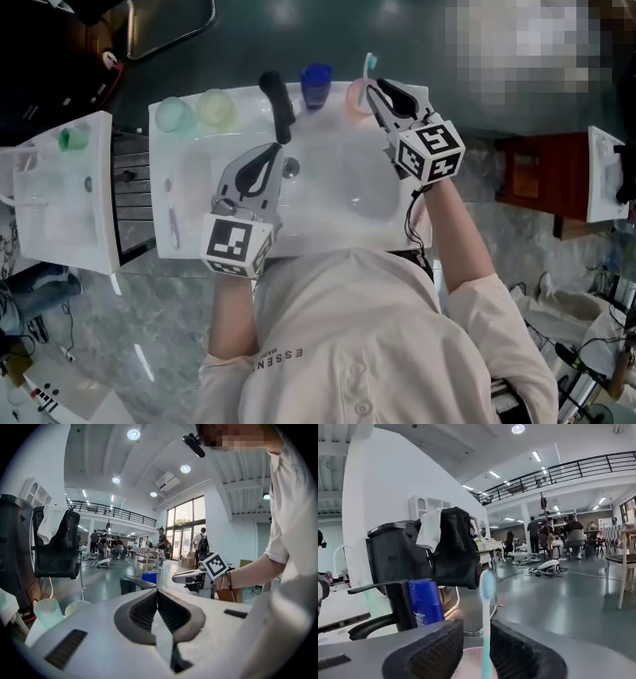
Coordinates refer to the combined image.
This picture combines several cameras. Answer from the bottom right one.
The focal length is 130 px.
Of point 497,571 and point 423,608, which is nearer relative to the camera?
point 423,608

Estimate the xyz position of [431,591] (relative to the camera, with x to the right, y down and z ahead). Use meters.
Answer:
(-0.059, 0.051, 0.159)

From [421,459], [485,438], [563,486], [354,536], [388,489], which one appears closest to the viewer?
[354,536]

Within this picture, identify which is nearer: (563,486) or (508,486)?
(563,486)

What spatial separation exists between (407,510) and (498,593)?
7.744ft

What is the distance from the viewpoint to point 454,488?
11.773 ft

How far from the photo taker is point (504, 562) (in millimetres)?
4418

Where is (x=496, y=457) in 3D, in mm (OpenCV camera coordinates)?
(933, -4458, 5513)

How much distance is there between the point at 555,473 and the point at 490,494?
130.00 inches

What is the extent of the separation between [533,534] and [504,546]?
121.5 centimetres

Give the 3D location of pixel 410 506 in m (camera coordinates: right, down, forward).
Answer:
(-1.384, -0.958, 2.516)

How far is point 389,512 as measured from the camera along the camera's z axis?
2162 millimetres

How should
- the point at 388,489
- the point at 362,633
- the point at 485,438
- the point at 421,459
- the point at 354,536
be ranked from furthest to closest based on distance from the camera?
the point at 485,438 > the point at 421,459 > the point at 388,489 > the point at 354,536 > the point at 362,633

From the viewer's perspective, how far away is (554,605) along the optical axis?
3.917 ft

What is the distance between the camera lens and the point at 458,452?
18.173 feet

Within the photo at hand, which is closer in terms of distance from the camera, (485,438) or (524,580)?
(524,580)

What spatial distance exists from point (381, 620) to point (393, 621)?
2.1 cm

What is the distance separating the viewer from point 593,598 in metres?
1.097

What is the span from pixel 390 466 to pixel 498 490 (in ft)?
17.042

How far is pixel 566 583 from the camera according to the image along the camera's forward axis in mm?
1690

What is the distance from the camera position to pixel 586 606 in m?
0.995

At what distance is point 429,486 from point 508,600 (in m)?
3.015

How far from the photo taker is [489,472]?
6.265 meters
